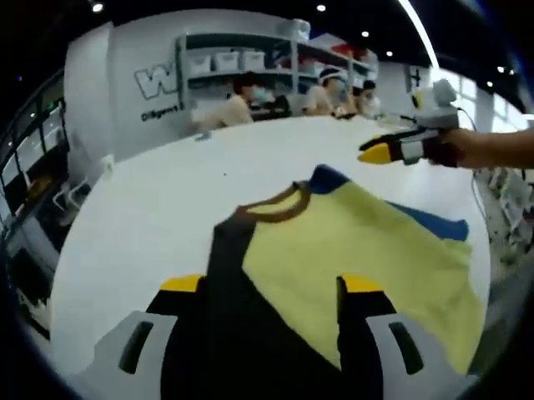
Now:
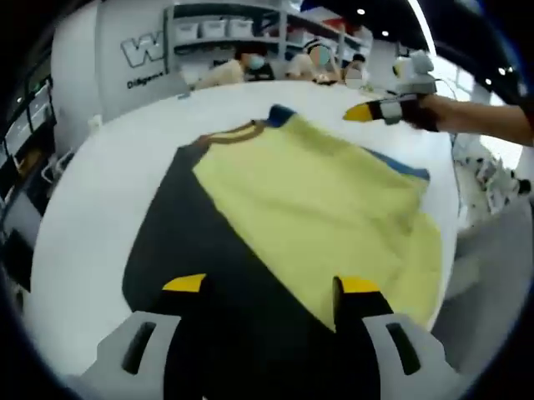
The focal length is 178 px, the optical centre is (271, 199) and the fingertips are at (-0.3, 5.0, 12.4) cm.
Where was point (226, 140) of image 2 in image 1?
[273, 217]
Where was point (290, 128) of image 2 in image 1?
[339, 196]
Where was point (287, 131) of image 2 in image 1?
[336, 199]
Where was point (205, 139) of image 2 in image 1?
[246, 213]
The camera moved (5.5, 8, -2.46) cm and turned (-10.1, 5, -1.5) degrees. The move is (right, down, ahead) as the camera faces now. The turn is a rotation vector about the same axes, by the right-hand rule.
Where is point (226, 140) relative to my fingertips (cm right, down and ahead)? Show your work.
Match in image 1: (273, 217)
Lens distortion: too large to triangulate
Depth by eye ≈ 28.8 cm
Right of the camera ≈ -7.7 cm
Down from the camera ≈ -10.2 cm
Offset = (right, down, depth) - fingertips = (-7.7, -10.2, 28.8) - (-0.3, 5.0, 12.4) = (-7.4, -15.2, 16.4) cm
Between the fingers? no
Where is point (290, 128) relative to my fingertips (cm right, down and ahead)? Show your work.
Match in image 1: (339, 196)
Lens distortion: too large to triangulate
Depth by eye ≈ 30.7 cm
Right of the camera ≈ 3.6 cm
Down from the camera ≈ -13.0 cm
Offset = (right, down, depth) - fingertips = (3.6, -13.0, 30.7) - (-0.3, 5.0, 12.4) = (3.9, -18.0, 18.3) cm
Between the fingers? no
